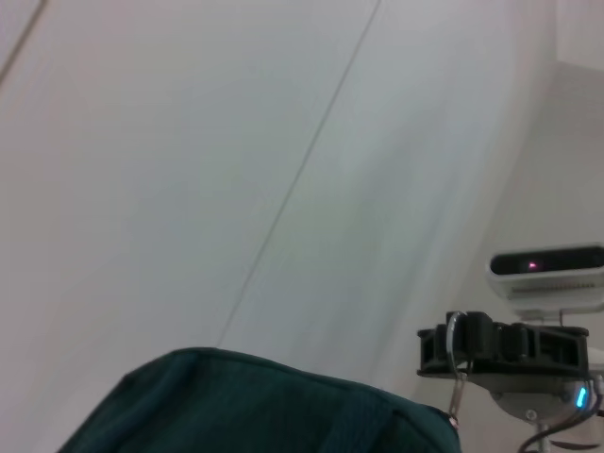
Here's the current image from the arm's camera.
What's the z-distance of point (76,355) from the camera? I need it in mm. 486 millimetres.
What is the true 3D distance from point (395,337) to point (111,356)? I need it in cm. Straight line: 80.1 centimetres.
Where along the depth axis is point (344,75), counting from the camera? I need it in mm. Looks like 687 millimetres.
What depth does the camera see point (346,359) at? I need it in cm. I'd say 101.7 centimetres.
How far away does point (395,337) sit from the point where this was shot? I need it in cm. Its depth is about 121.8 centimetres.
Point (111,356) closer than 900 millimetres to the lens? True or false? true
